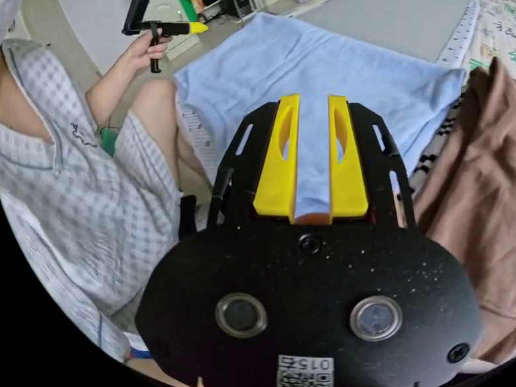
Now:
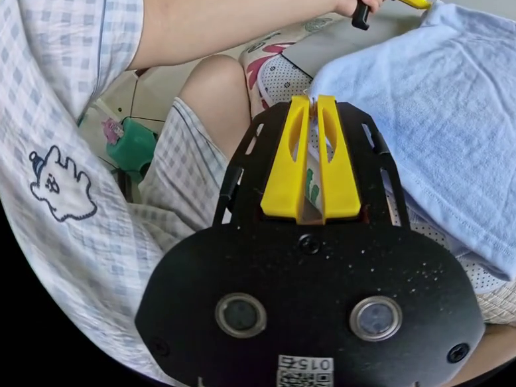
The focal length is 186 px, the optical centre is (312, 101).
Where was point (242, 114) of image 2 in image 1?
[171, 122]
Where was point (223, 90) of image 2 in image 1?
[158, 106]
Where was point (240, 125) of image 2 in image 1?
[170, 129]
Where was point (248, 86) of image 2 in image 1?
[174, 102]
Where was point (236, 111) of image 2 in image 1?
[167, 119]
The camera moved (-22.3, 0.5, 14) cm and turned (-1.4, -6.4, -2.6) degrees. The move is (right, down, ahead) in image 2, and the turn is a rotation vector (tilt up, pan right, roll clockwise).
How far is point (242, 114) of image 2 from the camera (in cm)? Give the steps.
Match in image 1: (171, 122)
Lens distortion: too large to triangulate
Estimated depth ≈ 36.0 cm
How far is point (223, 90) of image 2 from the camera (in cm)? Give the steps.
Match in image 1: (158, 106)
Lens distortion: too large to triangulate
Estimated depth ≈ 33.3 cm
